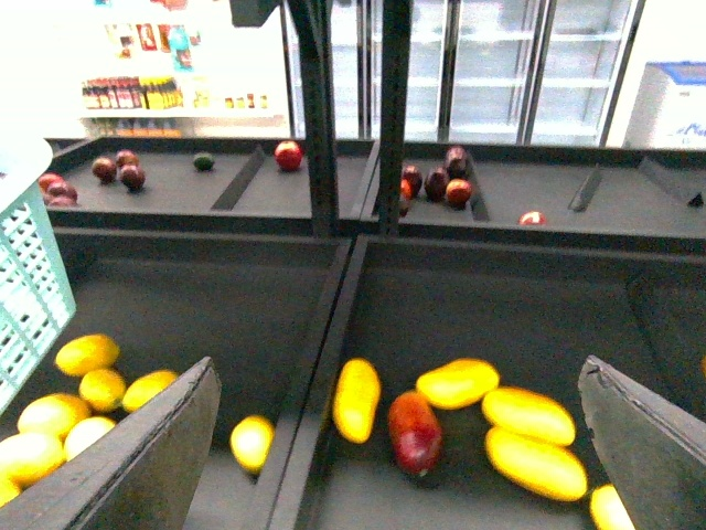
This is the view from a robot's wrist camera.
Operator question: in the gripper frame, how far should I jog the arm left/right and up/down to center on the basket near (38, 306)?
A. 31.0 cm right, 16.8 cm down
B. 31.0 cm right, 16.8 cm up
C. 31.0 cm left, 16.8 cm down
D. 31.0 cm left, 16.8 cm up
C. 31.0 cm left, 16.8 cm down
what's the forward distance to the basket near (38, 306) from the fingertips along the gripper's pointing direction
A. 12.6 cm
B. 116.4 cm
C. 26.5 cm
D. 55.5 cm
C. 26.5 cm
